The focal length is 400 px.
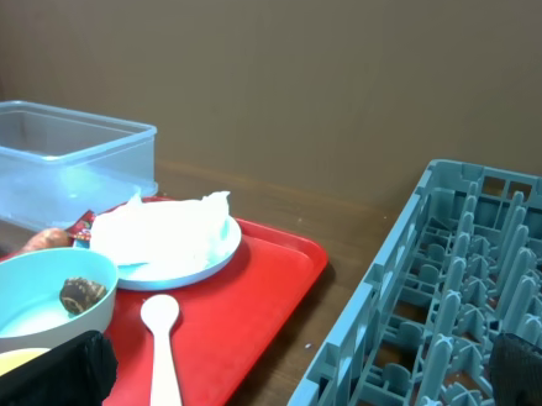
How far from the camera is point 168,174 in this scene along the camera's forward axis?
0.731 m

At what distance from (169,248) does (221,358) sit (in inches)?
5.92

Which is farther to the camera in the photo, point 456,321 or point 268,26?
point 268,26

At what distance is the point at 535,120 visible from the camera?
0.492 m

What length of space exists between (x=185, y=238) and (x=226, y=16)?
1.231 ft

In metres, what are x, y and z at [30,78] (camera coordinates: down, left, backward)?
(-0.266, 0.512, -0.889)

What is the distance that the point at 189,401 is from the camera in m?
0.300

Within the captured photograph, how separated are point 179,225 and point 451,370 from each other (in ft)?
1.065

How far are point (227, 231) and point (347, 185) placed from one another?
9.57 inches

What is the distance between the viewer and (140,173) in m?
0.608

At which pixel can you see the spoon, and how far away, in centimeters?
(162, 354), 33.8 centimeters

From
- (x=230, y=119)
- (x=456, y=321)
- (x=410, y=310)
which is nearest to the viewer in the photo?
(x=456, y=321)

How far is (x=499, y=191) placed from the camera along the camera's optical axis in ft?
1.739

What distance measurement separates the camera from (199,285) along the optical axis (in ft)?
1.412

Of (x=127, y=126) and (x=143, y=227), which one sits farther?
(x=127, y=126)

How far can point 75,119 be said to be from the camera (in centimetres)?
67.6

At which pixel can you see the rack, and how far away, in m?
[526, 293], 0.352 m

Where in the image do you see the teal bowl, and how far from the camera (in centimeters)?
(26,305), 38.0 centimeters

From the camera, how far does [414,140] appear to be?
1.877 ft

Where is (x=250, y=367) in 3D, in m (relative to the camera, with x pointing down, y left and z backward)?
(0.129, 0.016, -0.315)
